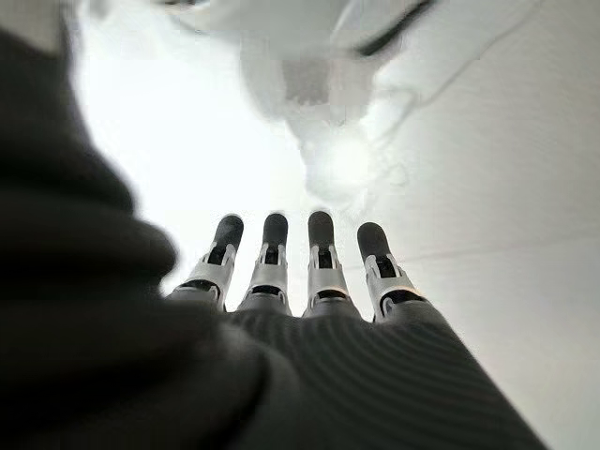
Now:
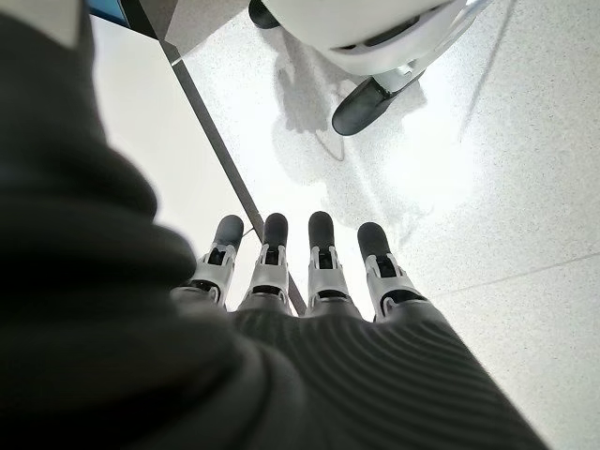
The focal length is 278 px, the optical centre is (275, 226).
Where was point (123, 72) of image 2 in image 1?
out of view
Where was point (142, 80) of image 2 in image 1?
out of view
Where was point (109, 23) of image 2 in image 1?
out of view
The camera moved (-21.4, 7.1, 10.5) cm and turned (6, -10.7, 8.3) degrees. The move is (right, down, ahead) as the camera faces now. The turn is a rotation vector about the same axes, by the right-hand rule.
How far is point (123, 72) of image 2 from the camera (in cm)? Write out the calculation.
Same point in image 1: out of view, so can't triangulate
Depth ≈ 42.8 cm
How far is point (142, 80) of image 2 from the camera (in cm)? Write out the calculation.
Same point in image 1: out of view, so can't triangulate
Depth ≈ 46.2 cm
